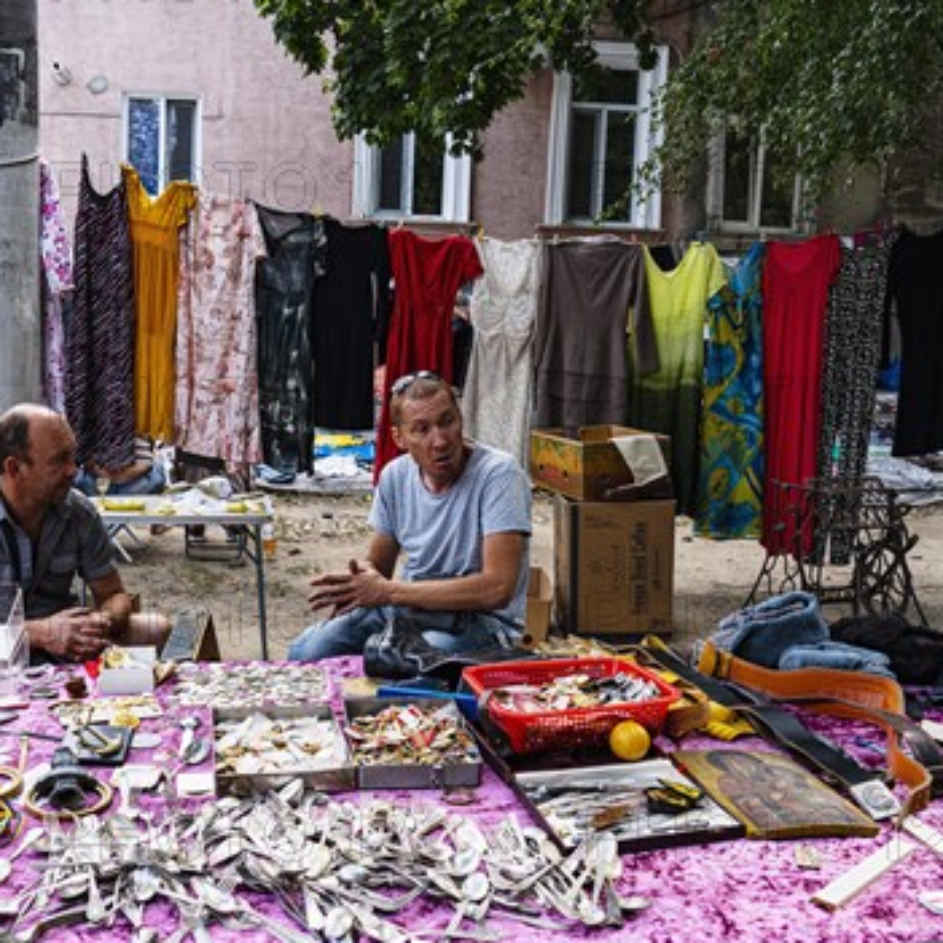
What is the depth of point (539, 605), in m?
5.998
